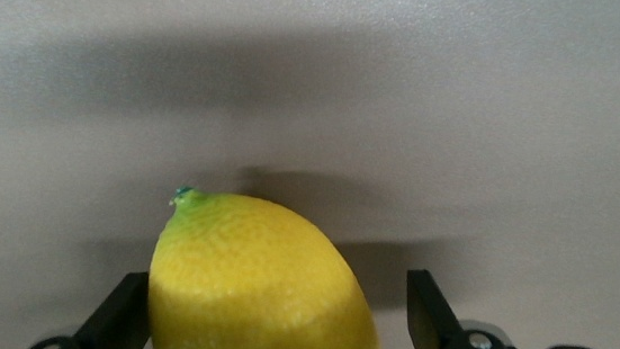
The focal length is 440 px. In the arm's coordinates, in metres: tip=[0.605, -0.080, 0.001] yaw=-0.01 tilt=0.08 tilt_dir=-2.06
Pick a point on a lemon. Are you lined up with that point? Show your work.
Lemon: at (255, 292)
Spot straight below the gripper: (280, 277)
Offset right in the picture ≈ -0.002 m
Offset up in the picture ≈ 0.021 m (measured parallel to the ground, though from here the point appears below the landing spot)
Picture right, in the arm's axes = (cos(yaw), sin(yaw)) = (cos(-0.01), sin(-0.01)) = (1.000, -0.010)
Picture up, in the arm's axes = (-sin(yaw), cos(yaw)) = (0.010, 1.000)
Move = offset right · picture right + offset up · picture up = -0.002 · (1.000, -0.010) + 0.021 · (0.010, 1.000) = (-0.002, 0.021) m
Target = tip + move = (0.605, -0.080) + (-0.002, 0.021) = (0.603, -0.059) m
Distance to move = √((-0.002)² + 0.021²) = 0.021 m
Lined up (within 0.02 m)? 0.021 ≥ 0.02, so no
